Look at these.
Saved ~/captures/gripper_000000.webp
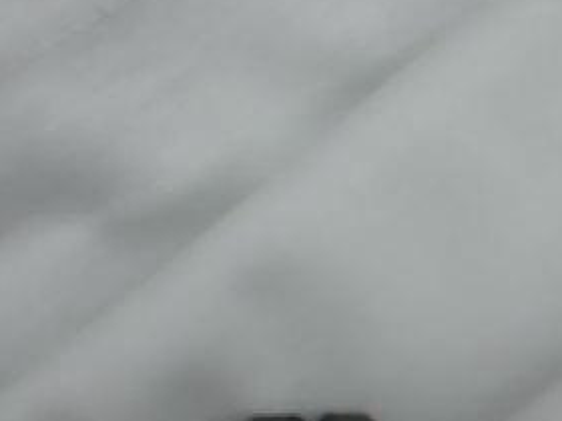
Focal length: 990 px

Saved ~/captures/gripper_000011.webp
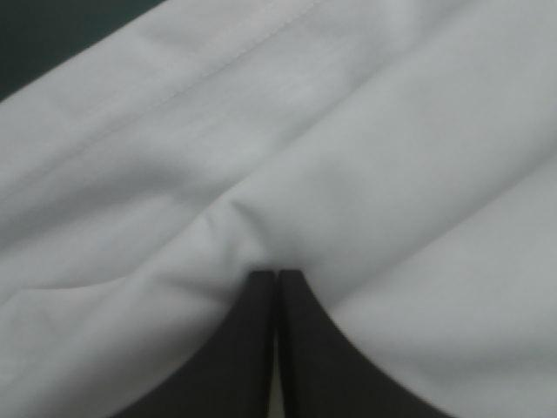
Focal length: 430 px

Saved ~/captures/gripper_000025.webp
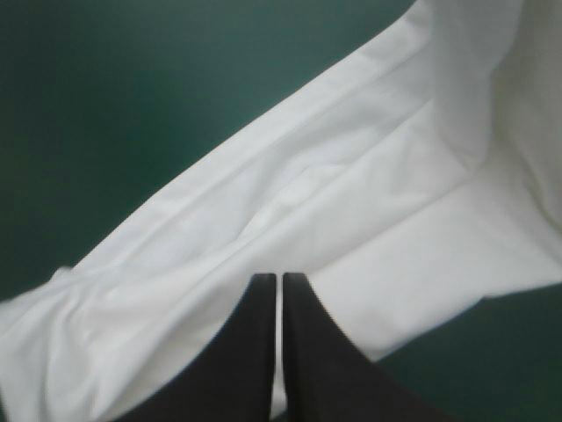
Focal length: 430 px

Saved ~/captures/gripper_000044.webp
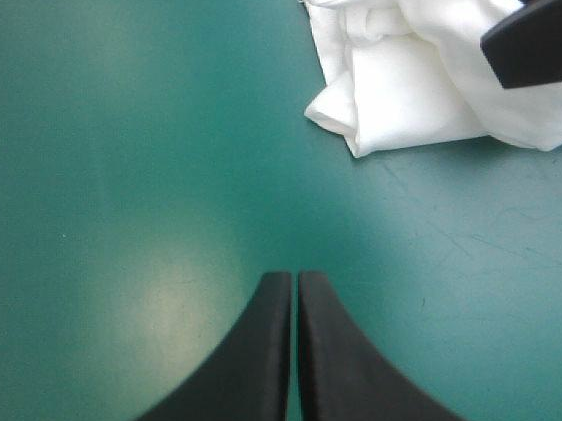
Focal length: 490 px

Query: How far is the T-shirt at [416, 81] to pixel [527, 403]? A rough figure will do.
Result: approx 208 millimeters
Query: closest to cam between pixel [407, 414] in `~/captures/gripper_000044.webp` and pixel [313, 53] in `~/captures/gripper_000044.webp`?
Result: Pixel [407, 414] in `~/captures/gripper_000044.webp` is nearer.
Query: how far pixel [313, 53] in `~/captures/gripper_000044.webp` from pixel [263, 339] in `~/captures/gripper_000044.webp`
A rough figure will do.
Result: I get 277 millimeters.
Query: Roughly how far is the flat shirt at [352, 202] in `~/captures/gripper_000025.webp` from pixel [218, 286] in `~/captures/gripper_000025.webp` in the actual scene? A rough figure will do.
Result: Approximately 96 millimeters.
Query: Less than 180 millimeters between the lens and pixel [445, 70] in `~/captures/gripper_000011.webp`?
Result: yep
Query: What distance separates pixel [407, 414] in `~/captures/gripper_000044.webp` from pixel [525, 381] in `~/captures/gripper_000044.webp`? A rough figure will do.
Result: About 285 millimeters, straight-line.
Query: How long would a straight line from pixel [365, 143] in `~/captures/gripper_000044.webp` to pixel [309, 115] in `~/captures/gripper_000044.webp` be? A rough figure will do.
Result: They're about 47 millimeters apart.
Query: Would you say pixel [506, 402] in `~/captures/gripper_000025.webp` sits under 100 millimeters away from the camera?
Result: nope
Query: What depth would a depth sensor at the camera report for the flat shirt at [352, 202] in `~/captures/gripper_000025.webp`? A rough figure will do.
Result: I'd say 260 millimeters.
